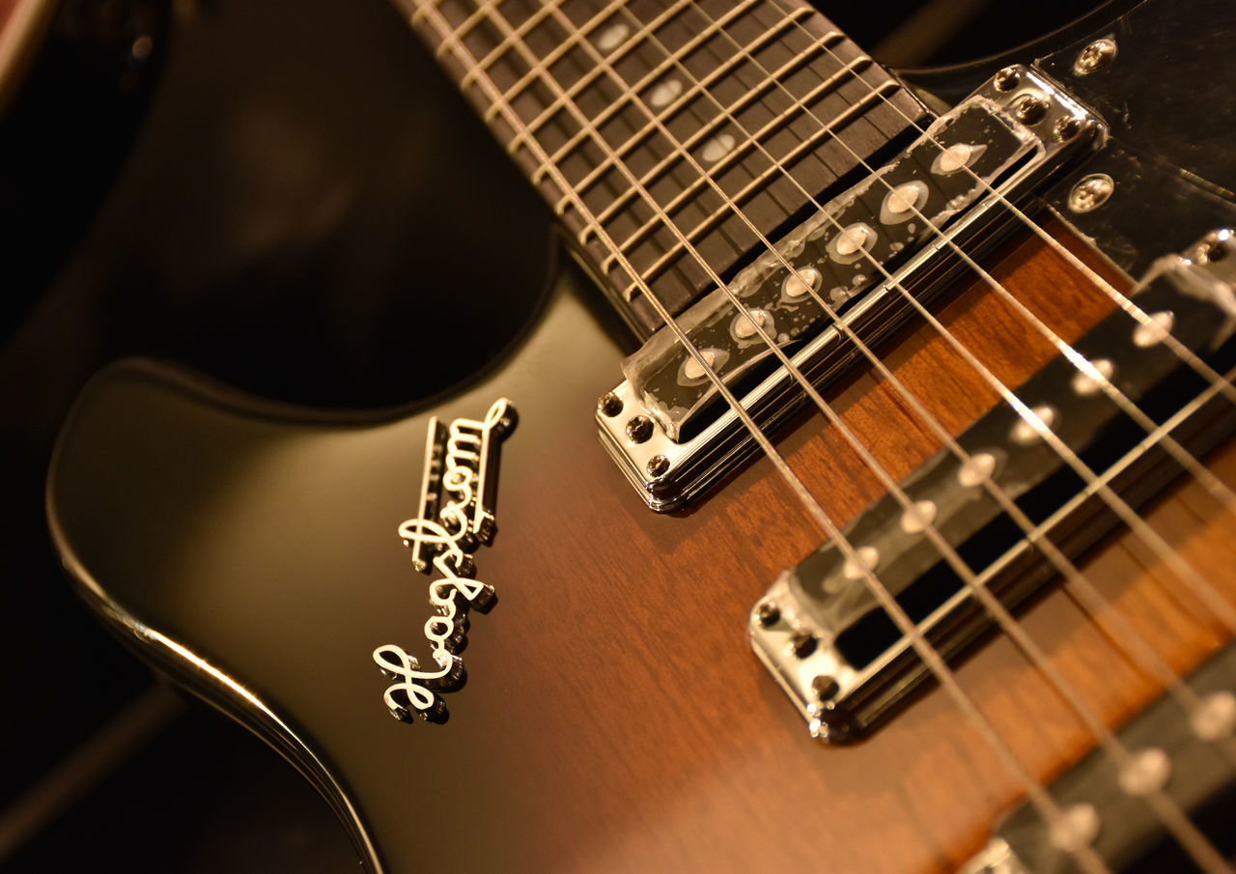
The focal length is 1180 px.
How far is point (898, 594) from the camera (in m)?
0.149
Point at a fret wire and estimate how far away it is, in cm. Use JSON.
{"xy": [734, 197], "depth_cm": 18.6}
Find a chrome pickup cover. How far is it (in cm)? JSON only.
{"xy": [842, 274], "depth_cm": 17.2}
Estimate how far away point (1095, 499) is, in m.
0.149
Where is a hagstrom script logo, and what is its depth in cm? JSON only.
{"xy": [448, 554], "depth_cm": 18.5}
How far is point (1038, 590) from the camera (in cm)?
15.2
